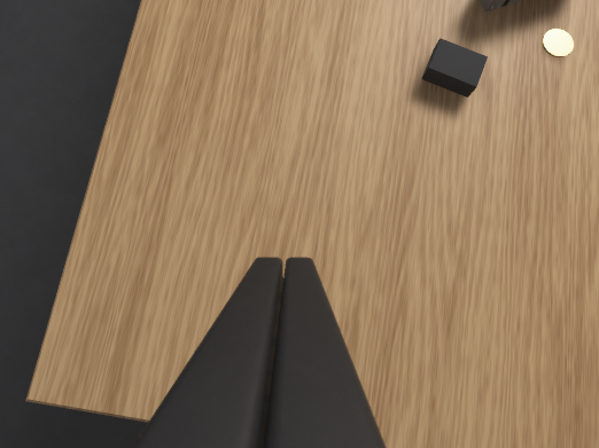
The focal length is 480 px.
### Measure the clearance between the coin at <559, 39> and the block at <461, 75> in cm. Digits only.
5.8

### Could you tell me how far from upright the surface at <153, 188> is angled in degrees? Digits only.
90

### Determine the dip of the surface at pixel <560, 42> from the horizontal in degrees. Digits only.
0

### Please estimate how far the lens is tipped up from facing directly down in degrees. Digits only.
9

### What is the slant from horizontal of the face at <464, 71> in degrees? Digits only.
0

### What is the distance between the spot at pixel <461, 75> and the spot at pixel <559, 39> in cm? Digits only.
10.0

